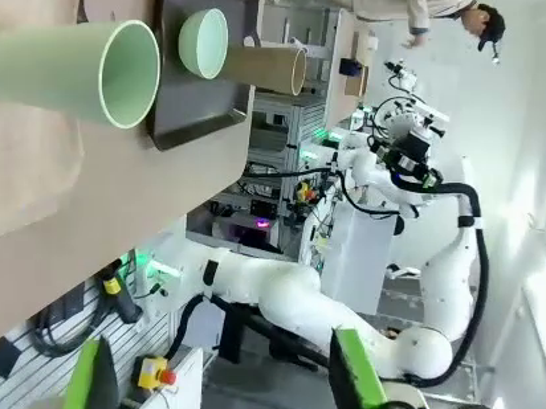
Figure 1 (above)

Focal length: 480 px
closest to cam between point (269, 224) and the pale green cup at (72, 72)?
The pale green cup at (72, 72) sits closer.

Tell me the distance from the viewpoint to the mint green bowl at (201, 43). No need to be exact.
Roughly 71cm from the viewpoint.

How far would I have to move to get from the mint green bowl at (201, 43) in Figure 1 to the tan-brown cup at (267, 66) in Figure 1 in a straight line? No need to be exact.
roughly 16cm

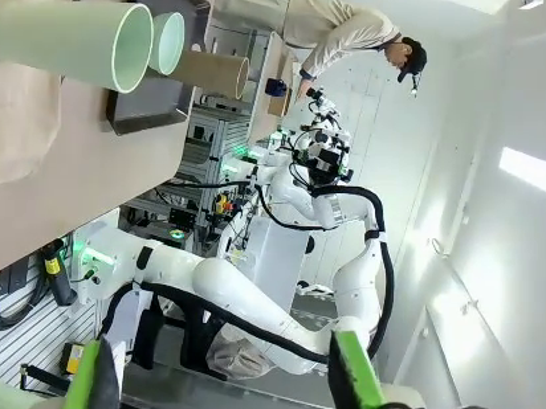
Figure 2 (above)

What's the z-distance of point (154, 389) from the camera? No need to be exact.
The camera is 375cm from point (154, 389).

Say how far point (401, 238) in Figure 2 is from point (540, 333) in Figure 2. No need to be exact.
~328cm

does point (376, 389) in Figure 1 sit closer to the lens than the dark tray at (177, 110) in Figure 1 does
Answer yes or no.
Yes.

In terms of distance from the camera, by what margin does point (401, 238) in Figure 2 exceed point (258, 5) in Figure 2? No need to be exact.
Point (401, 238) in Figure 2 sits 317cm further back.

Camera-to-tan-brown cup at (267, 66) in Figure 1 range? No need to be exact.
Close to 84cm.

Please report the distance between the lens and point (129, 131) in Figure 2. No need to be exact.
Depth: 81cm.

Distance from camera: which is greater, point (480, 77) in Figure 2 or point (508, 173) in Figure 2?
Point (480, 77) in Figure 2 sits farther back.

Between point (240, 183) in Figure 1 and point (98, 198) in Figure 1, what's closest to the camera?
Point (98, 198) in Figure 1, I think.

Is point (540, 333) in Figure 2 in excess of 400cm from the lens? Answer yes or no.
No.

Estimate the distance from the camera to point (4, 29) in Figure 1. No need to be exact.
Somewhere near 39cm.

